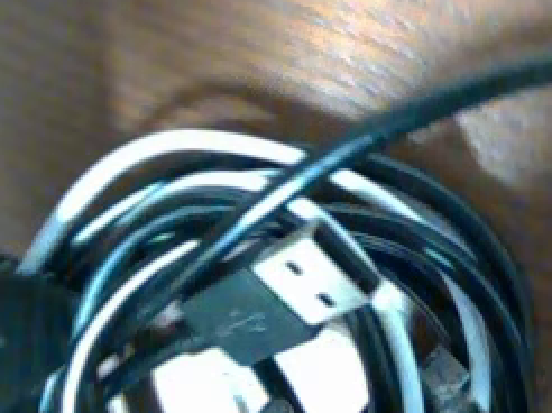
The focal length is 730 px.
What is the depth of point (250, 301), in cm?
11.3
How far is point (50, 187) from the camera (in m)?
0.139
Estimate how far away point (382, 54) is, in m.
0.118
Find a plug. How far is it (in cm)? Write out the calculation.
Location: (306, 281)
Edges: (257, 257), (308, 339)
Size in the image = √((308 - 257)² + (339 - 257)²) = 97 px
Physical size ≈ 1.5 cm
Distance from the camera = focal length · physical size / size in the image = 730 · 1.5 / 97 = 11.3 cm
